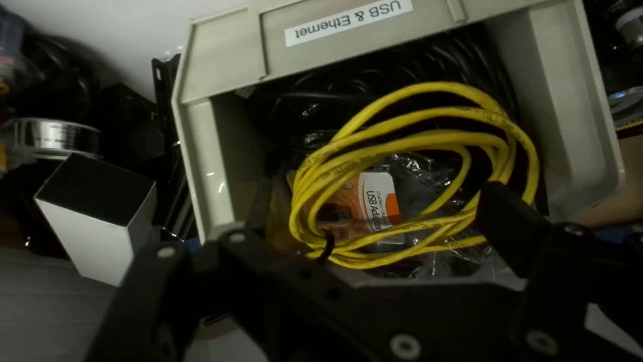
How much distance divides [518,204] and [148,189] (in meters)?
0.317

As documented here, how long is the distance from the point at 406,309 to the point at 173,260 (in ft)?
0.202

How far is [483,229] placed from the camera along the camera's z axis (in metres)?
0.158

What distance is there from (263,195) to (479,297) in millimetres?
85

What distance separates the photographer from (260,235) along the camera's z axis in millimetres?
120

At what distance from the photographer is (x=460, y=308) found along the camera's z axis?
85 millimetres

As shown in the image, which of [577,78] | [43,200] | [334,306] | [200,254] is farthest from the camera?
[43,200]

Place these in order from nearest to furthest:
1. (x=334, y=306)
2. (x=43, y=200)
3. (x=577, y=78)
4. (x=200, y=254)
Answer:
(x=334, y=306) < (x=200, y=254) < (x=577, y=78) < (x=43, y=200)

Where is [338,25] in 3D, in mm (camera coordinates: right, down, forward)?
(9, -87, 206)

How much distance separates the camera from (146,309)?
8.3 cm

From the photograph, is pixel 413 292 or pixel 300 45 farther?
pixel 300 45

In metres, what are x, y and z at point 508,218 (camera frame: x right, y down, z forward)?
(0.069, 0.014, 0.138)

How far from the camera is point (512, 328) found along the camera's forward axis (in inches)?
2.81

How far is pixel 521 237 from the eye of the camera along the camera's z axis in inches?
5.10

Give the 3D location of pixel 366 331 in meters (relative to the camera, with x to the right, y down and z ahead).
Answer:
(0.008, 0.028, 0.069)

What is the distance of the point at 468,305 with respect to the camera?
87mm

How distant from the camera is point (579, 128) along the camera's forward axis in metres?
0.189

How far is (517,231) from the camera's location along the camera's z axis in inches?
5.19

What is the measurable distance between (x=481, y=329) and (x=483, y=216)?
88 mm

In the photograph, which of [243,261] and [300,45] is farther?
[300,45]

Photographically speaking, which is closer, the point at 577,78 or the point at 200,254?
the point at 200,254

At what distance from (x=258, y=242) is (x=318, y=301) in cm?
3.6
